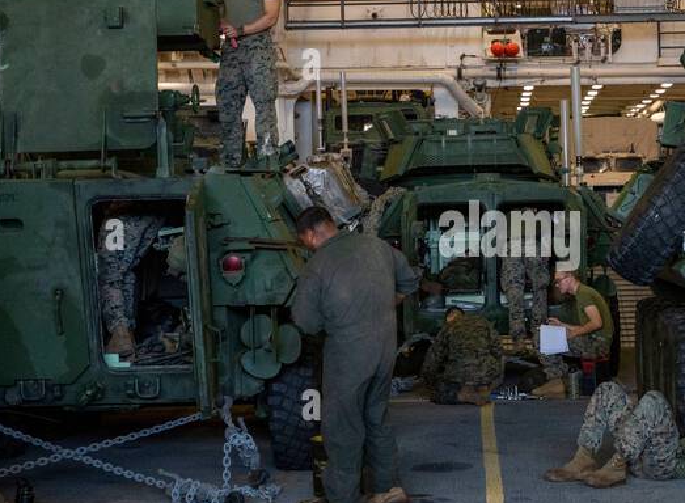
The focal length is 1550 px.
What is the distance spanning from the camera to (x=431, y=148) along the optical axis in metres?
14.7

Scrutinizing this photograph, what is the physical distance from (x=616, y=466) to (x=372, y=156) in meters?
10.0

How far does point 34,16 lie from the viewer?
30.6 feet

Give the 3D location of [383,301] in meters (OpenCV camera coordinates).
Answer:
(0.19, 0.24, 7.34)

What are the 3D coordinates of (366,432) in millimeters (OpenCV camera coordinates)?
(115, 873, 7458)

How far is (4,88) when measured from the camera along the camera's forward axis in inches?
367

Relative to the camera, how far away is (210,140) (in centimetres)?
1455

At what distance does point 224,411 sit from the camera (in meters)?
8.33

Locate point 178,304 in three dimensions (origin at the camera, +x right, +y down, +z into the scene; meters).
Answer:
(-0.99, 0.33, 9.61)

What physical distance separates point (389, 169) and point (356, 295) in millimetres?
7581

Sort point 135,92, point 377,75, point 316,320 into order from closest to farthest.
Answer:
point 316,320
point 135,92
point 377,75

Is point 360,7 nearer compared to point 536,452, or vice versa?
point 536,452

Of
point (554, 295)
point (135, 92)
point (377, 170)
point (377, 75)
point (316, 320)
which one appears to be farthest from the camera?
point (377, 75)

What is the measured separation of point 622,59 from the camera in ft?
93.6

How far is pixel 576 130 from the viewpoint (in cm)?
1416

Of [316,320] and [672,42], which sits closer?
[316,320]

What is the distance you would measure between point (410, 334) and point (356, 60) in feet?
55.8

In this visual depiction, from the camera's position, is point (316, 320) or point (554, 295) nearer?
point (316, 320)

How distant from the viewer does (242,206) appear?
8350 millimetres

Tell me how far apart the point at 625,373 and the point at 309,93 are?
532 inches

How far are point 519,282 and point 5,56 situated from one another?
514cm

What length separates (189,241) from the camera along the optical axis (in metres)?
8.07

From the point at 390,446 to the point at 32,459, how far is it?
262cm
